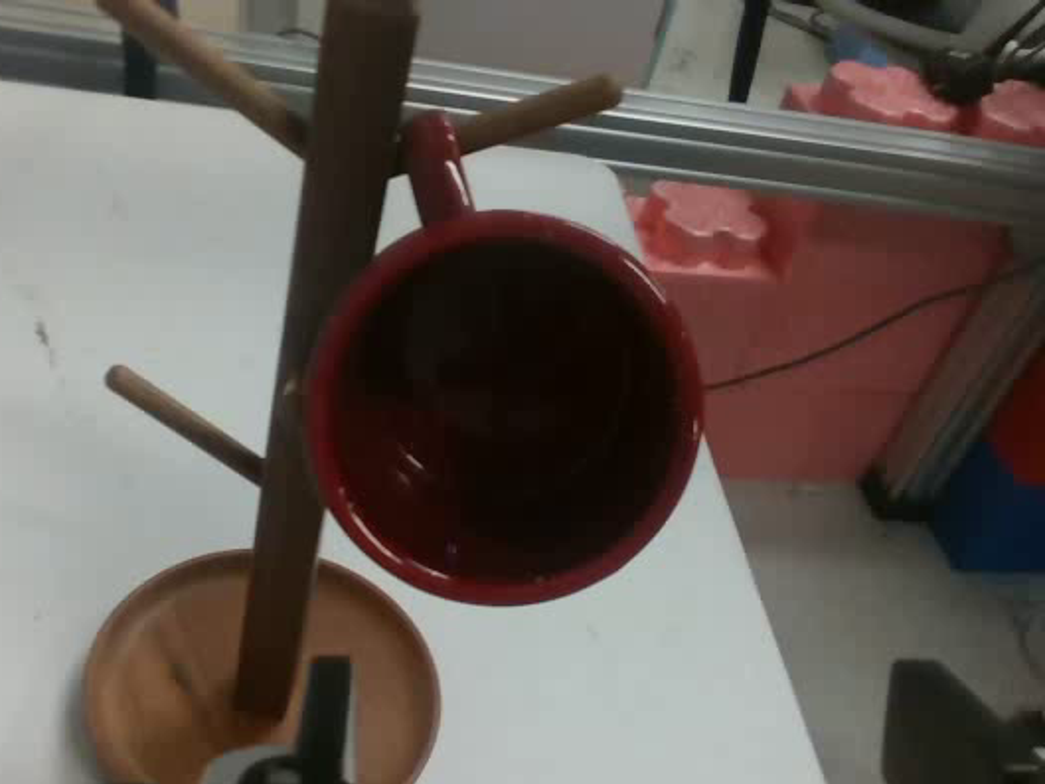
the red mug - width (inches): 4
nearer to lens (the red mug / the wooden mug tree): wooden mug tree
